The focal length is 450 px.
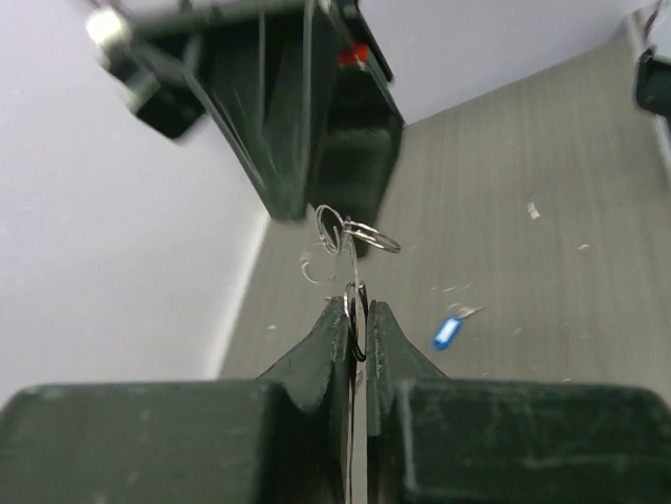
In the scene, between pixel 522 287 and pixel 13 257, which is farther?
pixel 13 257

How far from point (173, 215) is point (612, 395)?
2.867 ft

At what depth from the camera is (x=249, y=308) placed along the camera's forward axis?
0.86 metres

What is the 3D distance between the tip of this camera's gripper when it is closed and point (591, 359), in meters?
0.39

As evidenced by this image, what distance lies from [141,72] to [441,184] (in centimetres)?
53.3

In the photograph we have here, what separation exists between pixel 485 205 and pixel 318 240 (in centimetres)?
32.3

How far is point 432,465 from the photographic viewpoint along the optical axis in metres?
0.03

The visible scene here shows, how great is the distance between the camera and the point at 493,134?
69.7 cm

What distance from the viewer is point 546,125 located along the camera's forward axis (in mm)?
639

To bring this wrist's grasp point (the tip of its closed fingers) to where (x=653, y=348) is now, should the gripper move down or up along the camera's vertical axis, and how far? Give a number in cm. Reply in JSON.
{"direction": "down", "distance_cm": 7.1}

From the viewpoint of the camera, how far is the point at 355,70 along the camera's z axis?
0.664 feet

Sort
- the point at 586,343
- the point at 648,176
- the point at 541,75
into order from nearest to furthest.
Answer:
1. the point at 586,343
2. the point at 648,176
3. the point at 541,75

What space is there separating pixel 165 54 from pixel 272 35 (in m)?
0.06

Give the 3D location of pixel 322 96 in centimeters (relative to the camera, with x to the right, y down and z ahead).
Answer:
(-0.5, -5.8, 16.8)

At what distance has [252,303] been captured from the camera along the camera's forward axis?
0.86 metres

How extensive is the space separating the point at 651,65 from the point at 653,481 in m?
0.50

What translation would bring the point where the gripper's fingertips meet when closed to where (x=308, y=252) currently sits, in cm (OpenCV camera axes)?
(-5.4, -1.8, 68.5)

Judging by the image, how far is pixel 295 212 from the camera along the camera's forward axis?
0.16m

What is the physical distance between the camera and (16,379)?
609 millimetres

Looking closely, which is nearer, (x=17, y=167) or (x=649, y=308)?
(x=649, y=308)

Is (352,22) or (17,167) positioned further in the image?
(17,167)

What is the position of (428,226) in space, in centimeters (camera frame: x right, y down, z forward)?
(14.1, -3.9, 67.9)

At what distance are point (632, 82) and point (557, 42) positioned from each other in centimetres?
15.8

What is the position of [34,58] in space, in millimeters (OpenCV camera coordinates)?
(-458, -295, 715)

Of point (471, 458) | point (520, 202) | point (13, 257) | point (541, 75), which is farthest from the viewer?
point (541, 75)

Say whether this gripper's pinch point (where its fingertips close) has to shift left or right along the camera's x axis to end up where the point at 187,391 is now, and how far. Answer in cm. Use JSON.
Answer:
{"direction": "left", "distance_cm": 1.8}

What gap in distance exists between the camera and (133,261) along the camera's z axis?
767mm
